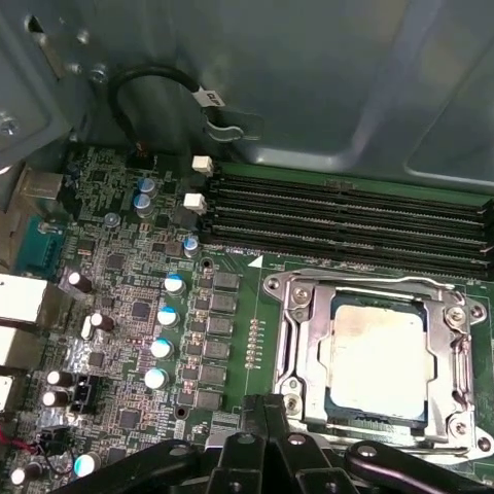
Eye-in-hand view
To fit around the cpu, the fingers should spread 49mm.
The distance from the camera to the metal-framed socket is 179mm.
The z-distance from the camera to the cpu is 173mm.
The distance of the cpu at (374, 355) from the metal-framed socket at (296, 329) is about 34mm.
